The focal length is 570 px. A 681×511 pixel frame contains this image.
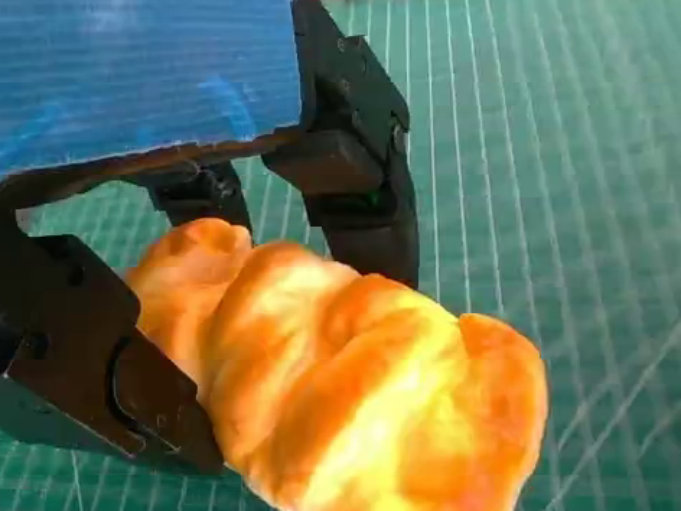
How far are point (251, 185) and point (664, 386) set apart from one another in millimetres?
163

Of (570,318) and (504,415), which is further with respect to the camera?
(570,318)

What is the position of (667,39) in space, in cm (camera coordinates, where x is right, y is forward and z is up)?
(13.7, 24.3, 9.1)

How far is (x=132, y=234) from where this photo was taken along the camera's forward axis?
238mm

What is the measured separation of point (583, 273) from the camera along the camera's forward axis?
19.0 centimetres

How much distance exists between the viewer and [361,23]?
0.958ft

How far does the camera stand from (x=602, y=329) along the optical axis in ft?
0.585

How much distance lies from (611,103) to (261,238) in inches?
5.85

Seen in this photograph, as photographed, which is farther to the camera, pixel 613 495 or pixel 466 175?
pixel 466 175

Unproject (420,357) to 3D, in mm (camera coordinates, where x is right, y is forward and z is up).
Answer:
(15, 109, -19)

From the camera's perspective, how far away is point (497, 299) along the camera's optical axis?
0.191 metres

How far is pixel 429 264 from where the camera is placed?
7.98 inches

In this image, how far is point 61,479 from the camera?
0.181m

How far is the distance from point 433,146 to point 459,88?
0.036m

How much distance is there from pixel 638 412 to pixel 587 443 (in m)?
0.017

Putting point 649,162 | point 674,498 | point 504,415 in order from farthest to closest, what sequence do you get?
point 649,162, point 674,498, point 504,415

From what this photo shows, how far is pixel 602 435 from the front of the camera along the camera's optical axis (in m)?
0.162

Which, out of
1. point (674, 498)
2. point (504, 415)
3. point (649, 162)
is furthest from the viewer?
point (649, 162)

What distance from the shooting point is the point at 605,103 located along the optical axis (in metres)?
0.230

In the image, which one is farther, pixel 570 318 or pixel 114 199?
pixel 114 199

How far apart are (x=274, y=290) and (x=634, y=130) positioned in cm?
17.0

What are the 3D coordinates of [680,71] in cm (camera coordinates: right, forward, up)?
(13.5, 23.2, 7.4)

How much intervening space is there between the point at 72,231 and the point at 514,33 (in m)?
0.222
